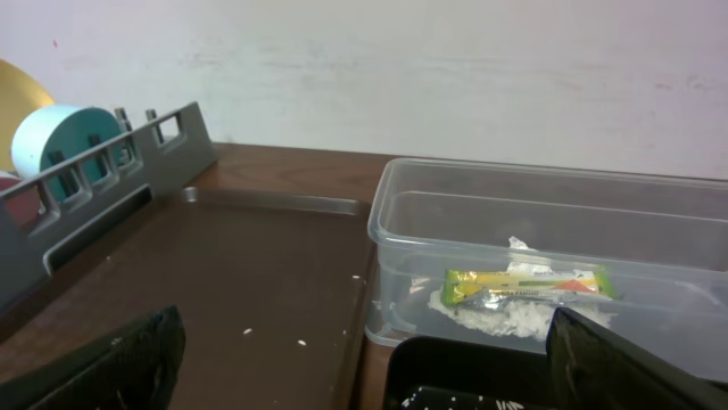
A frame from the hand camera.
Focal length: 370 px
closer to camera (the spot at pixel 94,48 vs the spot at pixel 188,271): spot at pixel 188,271
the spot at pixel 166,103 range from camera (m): 0.663
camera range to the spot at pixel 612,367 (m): 0.071
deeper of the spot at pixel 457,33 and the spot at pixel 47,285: spot at pixel 457,33
